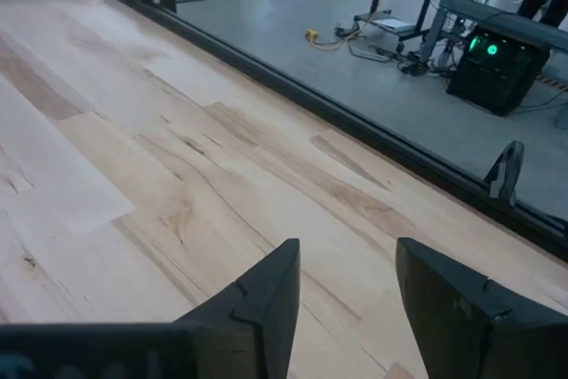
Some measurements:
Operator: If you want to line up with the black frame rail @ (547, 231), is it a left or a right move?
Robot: right
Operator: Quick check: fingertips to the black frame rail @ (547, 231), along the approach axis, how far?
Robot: 7.0 in
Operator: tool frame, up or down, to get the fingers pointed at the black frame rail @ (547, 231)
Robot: down
